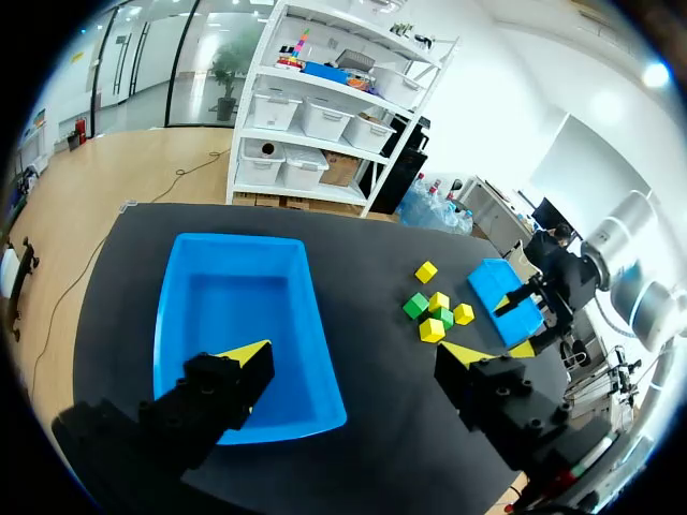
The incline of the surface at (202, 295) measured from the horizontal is 0°.
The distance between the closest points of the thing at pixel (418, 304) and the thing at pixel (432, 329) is 16 mm.
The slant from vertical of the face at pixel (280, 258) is 3°.
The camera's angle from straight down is 49°.
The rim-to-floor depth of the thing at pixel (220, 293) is 68 mm.
